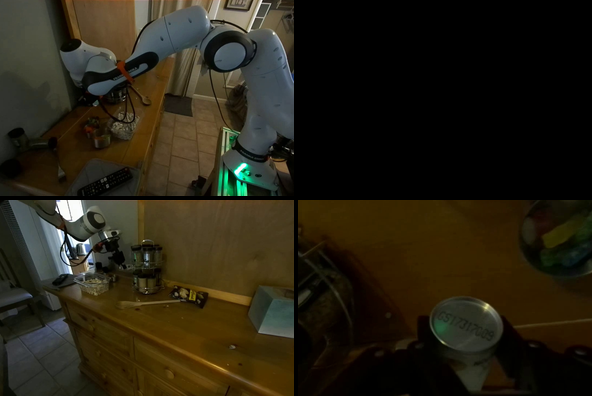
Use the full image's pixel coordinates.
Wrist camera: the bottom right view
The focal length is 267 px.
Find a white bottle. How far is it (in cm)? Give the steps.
Position in the image: (472, 375)
Opposite edges: (430, 329), (494, 352)
Span in the image = sqrt((494 - 430)^2 + (352 - 329)^2) = 68 px
Real span ≈ 3.5 cm
Distance = focal length * real span / span in the image = 267 * 3.5 / 68 = 13.7 cm
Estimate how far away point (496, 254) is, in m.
0.217
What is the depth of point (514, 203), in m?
0.191
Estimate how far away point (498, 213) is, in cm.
19.8
